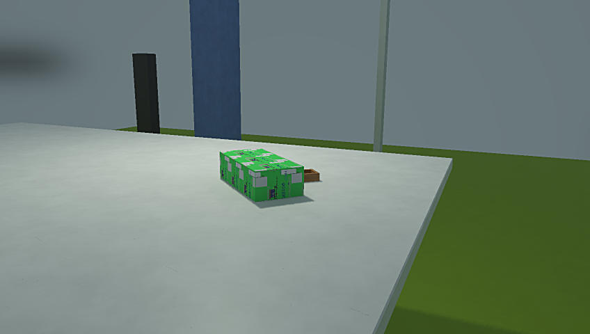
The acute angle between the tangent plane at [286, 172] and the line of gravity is 0 degrees.
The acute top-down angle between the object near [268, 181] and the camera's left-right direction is 63 degrees.
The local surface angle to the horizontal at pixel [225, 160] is 89 degrees.
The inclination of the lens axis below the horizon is 12 degrees.
